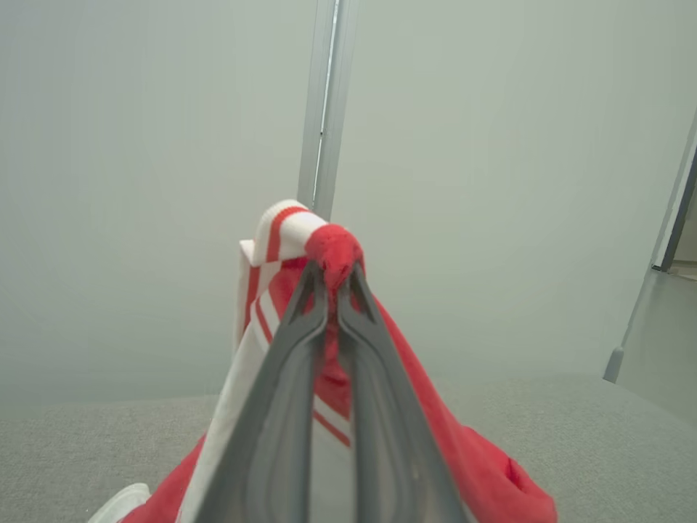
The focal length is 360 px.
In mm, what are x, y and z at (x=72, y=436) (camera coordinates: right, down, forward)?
(-271, 174, 323)

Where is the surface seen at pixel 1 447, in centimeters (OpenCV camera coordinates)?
(-32.2, 17.5, 29.3)

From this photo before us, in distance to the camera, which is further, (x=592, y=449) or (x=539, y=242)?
(x=539, y=242)

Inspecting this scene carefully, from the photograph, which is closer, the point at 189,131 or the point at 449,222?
the point at 189,131

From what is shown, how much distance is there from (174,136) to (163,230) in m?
0.131

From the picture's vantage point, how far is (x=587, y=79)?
61.8cm

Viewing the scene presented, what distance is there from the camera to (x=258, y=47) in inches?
17.45

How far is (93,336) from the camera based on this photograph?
487 mm

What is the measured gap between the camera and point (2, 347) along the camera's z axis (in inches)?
17.69

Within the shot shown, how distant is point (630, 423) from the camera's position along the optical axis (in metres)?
0.519

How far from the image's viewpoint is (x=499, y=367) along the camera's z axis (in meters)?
0.796

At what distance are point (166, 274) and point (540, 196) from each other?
65.2 centimetres

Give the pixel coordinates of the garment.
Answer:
(335, 255)

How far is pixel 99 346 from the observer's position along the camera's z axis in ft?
1.621

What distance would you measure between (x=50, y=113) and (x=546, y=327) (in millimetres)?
948

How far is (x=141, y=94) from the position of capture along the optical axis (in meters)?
0.419

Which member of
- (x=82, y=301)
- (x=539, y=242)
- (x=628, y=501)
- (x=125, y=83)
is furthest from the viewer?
(x=539, y=242)

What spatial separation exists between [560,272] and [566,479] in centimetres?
45.9
